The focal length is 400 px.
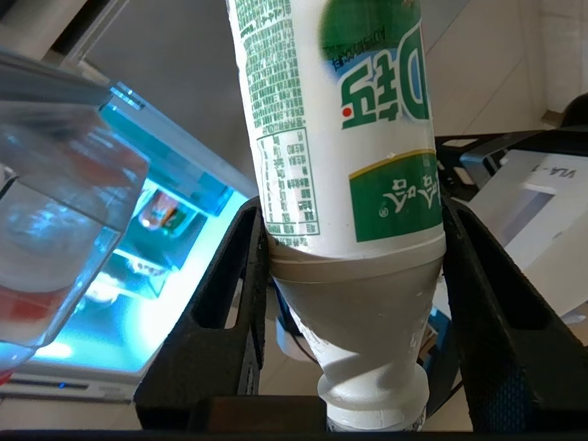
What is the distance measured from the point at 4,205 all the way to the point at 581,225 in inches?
19.22

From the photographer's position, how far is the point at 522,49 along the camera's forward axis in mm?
1413

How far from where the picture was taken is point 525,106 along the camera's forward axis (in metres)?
1.600

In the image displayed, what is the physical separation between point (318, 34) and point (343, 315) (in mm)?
74

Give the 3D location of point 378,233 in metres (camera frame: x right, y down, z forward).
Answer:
(0.022, 0.003, 0.100)

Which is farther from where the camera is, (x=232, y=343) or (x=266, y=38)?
(x=266, y=38)

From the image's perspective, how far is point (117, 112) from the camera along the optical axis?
72.5cm

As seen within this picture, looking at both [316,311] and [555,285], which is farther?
[555,285]

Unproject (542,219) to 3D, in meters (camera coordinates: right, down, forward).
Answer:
(0.274, -0.001, 0.412)

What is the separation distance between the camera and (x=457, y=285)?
10.6 cm

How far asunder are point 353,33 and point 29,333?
288mm

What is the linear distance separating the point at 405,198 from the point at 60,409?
116.1 centimetres

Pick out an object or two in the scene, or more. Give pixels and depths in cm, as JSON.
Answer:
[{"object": "green label", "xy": [398, 200], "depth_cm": 10.0}]

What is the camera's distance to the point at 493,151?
1.832ft

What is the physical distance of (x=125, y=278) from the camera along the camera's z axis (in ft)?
3.541

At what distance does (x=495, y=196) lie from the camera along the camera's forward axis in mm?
497

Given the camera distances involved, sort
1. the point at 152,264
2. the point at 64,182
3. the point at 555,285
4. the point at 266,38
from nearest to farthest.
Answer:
the point at 266,38 → the point at 64,182 → the point at 555,285 → the point at 152,264

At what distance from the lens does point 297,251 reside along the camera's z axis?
10.8 centimetres
